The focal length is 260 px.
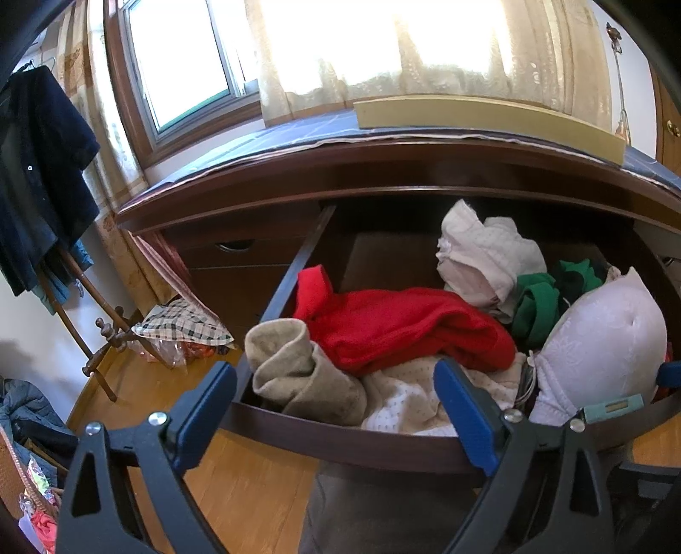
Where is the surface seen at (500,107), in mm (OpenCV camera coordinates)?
(151, -166, 154)

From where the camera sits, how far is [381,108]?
21.7 cm

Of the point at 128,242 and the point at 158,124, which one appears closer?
the point at 158,124

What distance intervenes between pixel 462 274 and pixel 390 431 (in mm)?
148

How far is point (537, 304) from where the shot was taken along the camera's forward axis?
0.500 ft

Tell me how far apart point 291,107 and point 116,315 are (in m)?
1.07

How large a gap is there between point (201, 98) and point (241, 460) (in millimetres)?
1354

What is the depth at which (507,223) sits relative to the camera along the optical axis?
0.751ft

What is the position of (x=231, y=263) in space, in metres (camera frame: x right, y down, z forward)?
(-0.164, -0.045, 0.401)

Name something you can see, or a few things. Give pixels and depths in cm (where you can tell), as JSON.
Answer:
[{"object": "red garment", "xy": [404, 324], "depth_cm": 15.8}, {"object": "dark wooden drawer", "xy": [383, 443], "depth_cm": 8.9}, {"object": "white lace bra", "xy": [600, 345]}, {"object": "yellowish board", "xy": [490, 119], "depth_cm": 16.6}]

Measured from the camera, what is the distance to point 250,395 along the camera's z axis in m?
0.12

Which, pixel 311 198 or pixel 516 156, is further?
pixel 311 198

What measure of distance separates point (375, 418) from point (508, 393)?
9.2 cm

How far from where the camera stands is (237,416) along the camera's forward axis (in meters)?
0.11

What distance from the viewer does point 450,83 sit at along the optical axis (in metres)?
0.48

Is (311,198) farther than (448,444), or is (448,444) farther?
(311,198)

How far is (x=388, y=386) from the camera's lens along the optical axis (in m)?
0.15

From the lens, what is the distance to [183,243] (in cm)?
39.9
